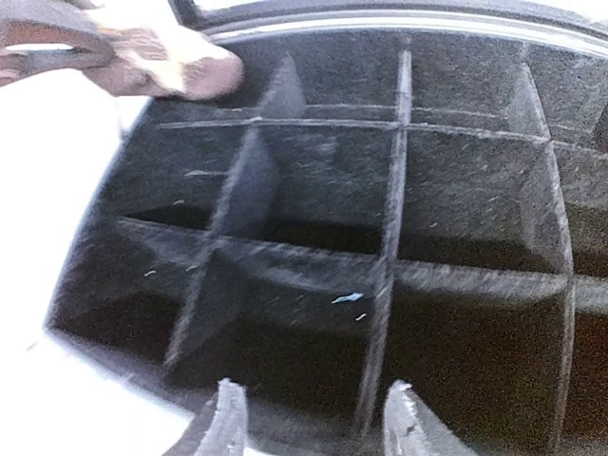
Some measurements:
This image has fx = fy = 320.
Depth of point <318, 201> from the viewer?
Around 8.5 inches.
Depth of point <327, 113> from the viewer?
Around 9.8 inches.
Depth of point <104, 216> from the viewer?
Around 6.9 inches.
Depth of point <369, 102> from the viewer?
Around 9.4 inches.
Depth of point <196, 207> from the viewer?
Around 9.4 inches.
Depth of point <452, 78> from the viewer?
Around 7.8 inches.
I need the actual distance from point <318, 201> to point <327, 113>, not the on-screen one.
Around 3.2 inches.
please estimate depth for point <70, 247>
Around 6.2 inches.
